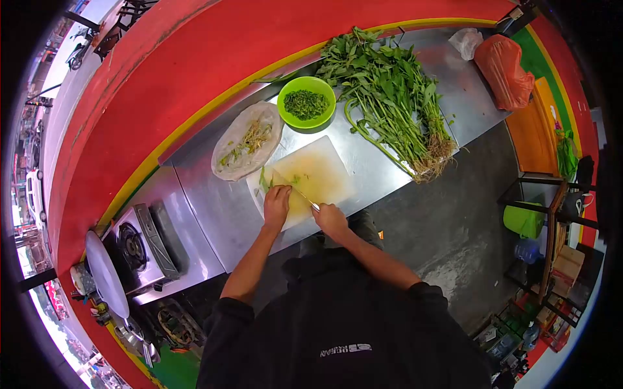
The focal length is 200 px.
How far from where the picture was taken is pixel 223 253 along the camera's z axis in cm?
64.3

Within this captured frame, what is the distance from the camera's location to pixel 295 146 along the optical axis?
61.8 cm

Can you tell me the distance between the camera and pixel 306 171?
0.612 meters

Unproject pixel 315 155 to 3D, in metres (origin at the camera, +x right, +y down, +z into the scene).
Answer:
(0.020, -0.122, 0.614)

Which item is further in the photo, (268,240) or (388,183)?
(388,183)

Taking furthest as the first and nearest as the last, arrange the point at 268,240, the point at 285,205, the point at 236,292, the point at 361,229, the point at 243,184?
the point at 361,229
the point at 243,184
the point at 285,205
the point at 268,240
the point at 236,292

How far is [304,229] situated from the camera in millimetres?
633

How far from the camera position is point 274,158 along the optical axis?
0.621 metres

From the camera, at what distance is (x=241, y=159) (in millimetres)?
611

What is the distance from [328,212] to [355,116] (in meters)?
0.319

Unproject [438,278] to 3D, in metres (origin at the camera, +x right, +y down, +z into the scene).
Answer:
(1.191, 0.773, 1.439)

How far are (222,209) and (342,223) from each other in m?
0.414

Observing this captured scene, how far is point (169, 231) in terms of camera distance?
0.674 meters

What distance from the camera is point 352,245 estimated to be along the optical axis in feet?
1.538

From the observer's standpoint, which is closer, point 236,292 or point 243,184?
point 236,292

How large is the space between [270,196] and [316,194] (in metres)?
0.140

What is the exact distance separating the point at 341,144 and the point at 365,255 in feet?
1.125

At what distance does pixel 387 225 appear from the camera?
1417 mm

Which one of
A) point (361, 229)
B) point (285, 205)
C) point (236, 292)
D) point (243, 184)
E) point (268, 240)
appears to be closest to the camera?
point (236, 292)

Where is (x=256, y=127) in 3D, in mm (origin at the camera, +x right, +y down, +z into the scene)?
(-166, -212, 585)

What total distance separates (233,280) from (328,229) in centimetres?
27.7

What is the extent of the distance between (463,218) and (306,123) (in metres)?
1.643
